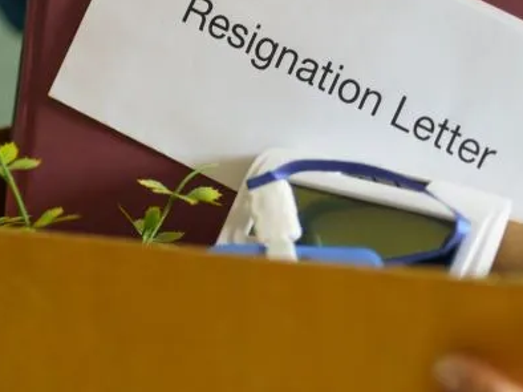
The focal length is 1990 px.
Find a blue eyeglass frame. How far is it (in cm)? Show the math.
Location: (384, 180)
Opposite edges: (262, 172), (466, 235)
Size in pixels = √((466 - 262)² + (235 - 172)²) = 214 px
True size ≈ 8.7 cm
Distance from the camera = focal length · true size / size in pixels = 1990 · 8.7 / 214 = 80.9 cm
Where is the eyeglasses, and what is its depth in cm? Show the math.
Location: (369, 211)
Opposite edges: (250, 177), (465, 241)
Size in pixels = √((465 - 250)² + (241 - 177)²) = 224 px
True size ≈ 8.9 cm
Distance from the camera = focal length · true size / size in pixels = 1990 · 8.9 / 224 = 79.1 cm
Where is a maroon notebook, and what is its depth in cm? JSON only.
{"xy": [118, 158], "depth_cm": 85.8}
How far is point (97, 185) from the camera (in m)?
0.86
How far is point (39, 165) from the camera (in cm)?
86.4
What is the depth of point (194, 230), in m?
0.84
